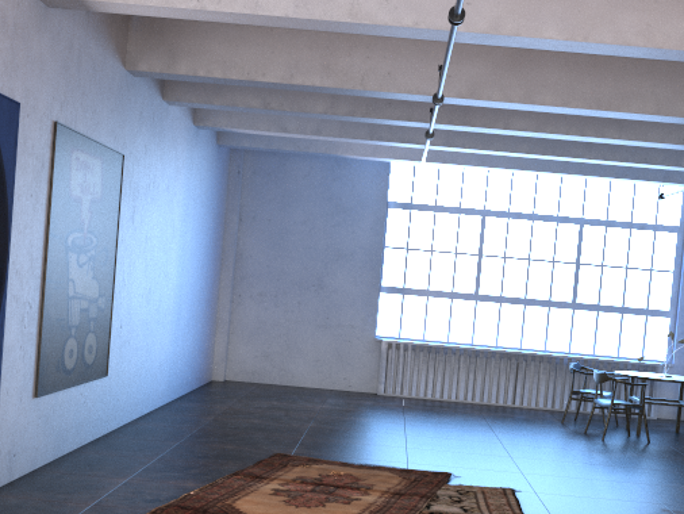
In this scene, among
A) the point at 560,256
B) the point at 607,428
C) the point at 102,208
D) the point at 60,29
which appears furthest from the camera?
the point at 560,256

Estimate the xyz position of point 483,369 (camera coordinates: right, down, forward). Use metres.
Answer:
(2.18, 1.74, 18.31)

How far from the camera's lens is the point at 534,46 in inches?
343

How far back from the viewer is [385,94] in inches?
449

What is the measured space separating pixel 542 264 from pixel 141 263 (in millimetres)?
7916

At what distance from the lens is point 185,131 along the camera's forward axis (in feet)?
48.3

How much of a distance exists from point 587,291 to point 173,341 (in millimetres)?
6984

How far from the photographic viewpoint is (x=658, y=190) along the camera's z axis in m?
18.6

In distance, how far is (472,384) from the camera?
1829 centimetres

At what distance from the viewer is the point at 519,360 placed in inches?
719

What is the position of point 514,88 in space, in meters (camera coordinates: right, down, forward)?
(1.60, -1.56, 11.24)

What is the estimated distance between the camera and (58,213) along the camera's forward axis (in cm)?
950

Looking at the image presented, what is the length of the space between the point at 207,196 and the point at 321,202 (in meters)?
2.52

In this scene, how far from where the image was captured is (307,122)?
1516 cm

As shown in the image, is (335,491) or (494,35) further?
(335,491)

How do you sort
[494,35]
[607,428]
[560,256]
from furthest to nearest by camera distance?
1. [560,256]
2. [607,428]
3. [494,35]

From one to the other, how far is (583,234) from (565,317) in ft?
4.30

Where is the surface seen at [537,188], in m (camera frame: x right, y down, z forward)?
(3.04, -1.05, 18.68)

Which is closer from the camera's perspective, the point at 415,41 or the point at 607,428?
the point at 415,41

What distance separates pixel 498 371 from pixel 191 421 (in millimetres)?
6516

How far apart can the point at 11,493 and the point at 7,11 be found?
10.7 ft

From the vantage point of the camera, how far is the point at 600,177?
17011mm

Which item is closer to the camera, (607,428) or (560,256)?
(607,428)
